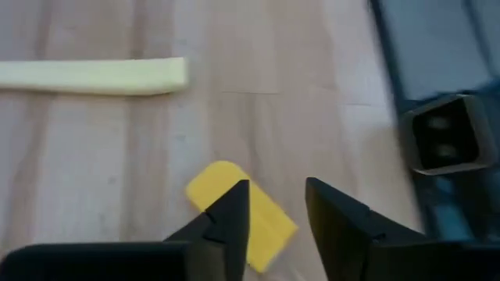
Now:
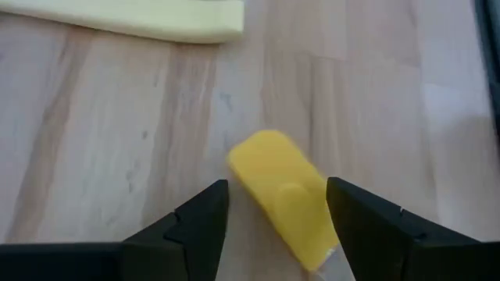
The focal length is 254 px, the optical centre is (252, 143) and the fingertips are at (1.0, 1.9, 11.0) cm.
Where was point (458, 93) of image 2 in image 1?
[367, 107]
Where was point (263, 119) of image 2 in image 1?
[213, 153]
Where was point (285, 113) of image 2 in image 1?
[231, 145]
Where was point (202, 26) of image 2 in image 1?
[152, 82]
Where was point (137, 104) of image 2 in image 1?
[102, 155]
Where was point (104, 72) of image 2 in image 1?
[68, 130]
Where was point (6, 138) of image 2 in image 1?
out of view
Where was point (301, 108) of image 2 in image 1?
[243, 139]
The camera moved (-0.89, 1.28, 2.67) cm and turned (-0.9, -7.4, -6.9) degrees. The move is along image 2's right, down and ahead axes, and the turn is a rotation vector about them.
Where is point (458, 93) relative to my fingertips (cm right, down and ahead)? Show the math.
Match in image 1: (367, 107)
Lens distortion: small
With the camera's turn undone = (367, 107) rotated by (0.9, 7.4, 6.9) degrees = (414, 117)
Shift in x = 414 - 458 = -44 px
Pixels from centre = 414 - 252 = 162 px
Depth = (focal length × move right - pixels from centre × move ahead) / shift = (254 × (-0.89) - 162 × 2.67) / (-44) = (-226.06 - 432.54) / (-44) = -658.6 / (-44) = 15.0 cm
Right of the camera ≈ 12.4 cm
Down from the camera ≈ -3.0 cm
Offset = (right, down, depth) - fingertips = (12.4, -3.0, 15.0) - (1.0, 1.9, 11.0) = (11.4, -4.9, 4.0) cm
Would closing now pinch that exact spot? no
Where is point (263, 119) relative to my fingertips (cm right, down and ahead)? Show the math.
Match in image 1: (213, 153)
Lens distortion: small
With the camera's turn undone = (213, 153) rotated by (0.9, 7.4, 6.9) degrees = (245, 146)
Shift in y = 146 - 119 = 27 px
Pixels from centre = 146 - 143 = 3 px
Depth = (focal length × move down - pixels from centre × move ahead) / shift = (254 × 1.28 - 3 × 2.67) / 27 = (325.12 - 8.01) / 27 = 317.11 / 27 = 11.7 cm
Right of the camera = (x - centre x) × depth / focal length = (263 - 252) × 11.7 / 254 = 0.5 cm
Down from the camera = (y - centre y) × depth / focal length = (119 - 143) × 11.7 / 254 = -1.1 cm
Offset = (right, down, depth) - fingertips = (0.5, -1.1, 11.7) - (1.0, 1.9, 11.0) = (-0.5, -3.0, 0.7) cm
Would closing now pinch that exact spot? no
